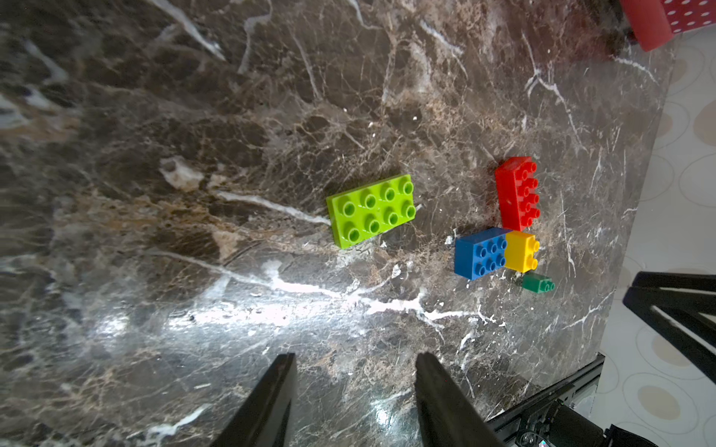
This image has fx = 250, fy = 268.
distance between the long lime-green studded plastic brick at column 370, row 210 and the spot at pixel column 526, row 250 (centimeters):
16
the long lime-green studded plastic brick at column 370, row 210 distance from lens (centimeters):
17
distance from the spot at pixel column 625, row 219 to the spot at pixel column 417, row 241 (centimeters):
59
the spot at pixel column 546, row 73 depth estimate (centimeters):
27
